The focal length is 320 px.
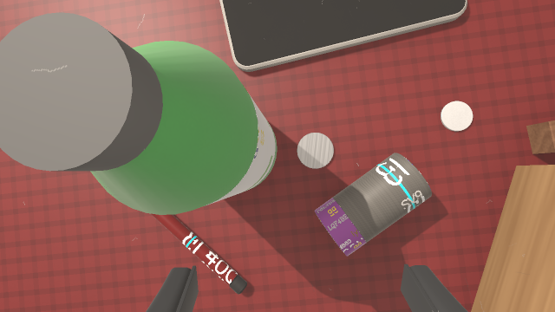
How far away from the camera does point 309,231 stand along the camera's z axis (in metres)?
0.211

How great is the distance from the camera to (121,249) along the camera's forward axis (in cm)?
22.0

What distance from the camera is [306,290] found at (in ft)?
0.686

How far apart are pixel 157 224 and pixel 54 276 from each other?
0.083 m

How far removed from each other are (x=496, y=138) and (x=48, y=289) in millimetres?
321

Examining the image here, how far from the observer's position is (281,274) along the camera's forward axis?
0.211 m

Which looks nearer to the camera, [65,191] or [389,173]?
[389,173]

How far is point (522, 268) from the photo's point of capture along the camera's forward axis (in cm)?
17.1

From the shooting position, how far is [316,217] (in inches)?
8.30

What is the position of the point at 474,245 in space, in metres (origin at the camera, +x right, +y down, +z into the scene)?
(0.126, 0.057, 0.203)

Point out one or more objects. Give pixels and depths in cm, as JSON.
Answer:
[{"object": "battery", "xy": [374, 203], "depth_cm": 17.7}, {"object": "pen", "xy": [202, 252], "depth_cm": 20.6}, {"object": "coin", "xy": [315, 150], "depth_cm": 21.1}, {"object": "bottle", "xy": [117, 112], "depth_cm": 5.8}]

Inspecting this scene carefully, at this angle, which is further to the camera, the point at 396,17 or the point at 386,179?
the point at 396,17

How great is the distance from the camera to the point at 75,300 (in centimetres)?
22.1

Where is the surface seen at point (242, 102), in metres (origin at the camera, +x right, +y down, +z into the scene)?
(-0.011, -0.017, 0.102)

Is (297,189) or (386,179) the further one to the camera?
(297,189)

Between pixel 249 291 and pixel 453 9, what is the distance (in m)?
0.227

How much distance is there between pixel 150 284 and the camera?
0.217 m

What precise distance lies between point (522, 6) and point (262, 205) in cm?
21.6
